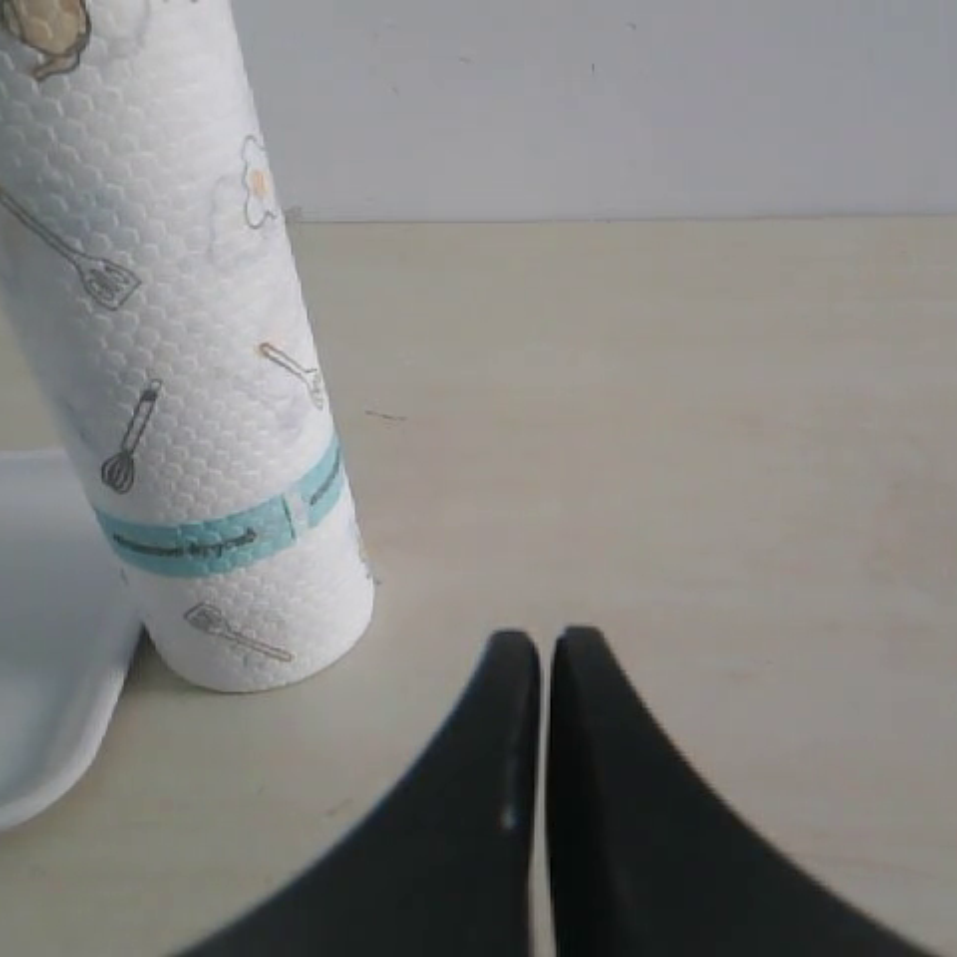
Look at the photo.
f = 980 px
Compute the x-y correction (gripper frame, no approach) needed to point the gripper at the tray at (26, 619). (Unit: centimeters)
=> left 19.7cm, down 12.5cm
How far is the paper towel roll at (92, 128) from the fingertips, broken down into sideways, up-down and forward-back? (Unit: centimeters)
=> left 10.5cm, up 5.9cm, forward 14.0cm
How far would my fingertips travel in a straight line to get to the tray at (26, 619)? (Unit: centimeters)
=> 32.7cm
